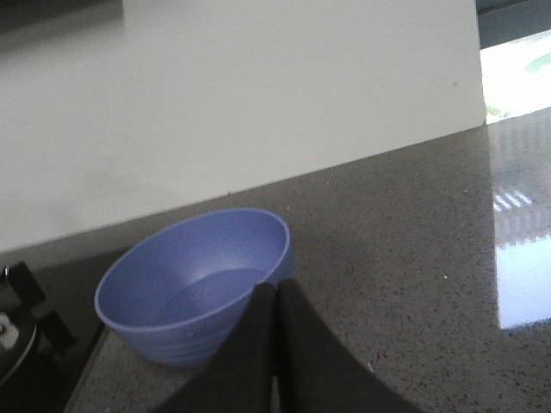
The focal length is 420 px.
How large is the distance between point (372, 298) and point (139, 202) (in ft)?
1.288

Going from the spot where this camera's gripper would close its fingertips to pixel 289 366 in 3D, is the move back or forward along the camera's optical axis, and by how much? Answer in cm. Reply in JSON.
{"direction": "back", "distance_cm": 3.7}

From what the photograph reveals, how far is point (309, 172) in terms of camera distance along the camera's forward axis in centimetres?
59.1

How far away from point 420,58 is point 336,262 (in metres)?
0.297

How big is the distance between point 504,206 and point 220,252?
10.57 inches

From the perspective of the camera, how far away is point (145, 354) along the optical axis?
27.8cm

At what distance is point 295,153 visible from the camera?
1.901 feet

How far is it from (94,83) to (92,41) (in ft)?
0.160

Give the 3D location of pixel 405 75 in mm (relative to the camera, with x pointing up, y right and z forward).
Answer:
(154, 160, 534)

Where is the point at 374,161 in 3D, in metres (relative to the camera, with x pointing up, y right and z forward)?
(0.048, 0.127, 0.563)

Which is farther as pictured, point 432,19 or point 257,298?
point 432,19

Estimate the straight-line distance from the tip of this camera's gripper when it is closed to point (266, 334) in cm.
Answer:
3.3

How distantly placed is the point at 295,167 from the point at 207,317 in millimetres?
363

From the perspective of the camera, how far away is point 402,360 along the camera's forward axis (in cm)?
27.4

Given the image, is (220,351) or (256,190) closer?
(220,351)

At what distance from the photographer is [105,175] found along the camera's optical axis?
23.03 inches

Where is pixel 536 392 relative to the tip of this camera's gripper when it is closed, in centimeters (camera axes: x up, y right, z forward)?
(-7.5, 14.1, 11.5)

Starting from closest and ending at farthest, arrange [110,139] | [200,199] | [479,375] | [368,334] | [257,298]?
[257,298]
[479,375]
[368,334]
[110,139]
[200,199]

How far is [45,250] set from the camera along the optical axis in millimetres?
592

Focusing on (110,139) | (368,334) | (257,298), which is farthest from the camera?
(110,139)

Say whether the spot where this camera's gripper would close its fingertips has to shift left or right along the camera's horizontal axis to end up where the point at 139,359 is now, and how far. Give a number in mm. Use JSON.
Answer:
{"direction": "left", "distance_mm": 114}

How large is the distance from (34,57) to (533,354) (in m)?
0.582

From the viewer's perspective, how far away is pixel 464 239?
1.209ft

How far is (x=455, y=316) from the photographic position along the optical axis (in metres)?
0.295

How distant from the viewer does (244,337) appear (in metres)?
0.084

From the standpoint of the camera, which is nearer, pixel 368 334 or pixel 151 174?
pixel 368 334

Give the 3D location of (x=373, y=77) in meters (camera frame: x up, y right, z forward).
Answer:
(0.152, 0.119, 0.534)
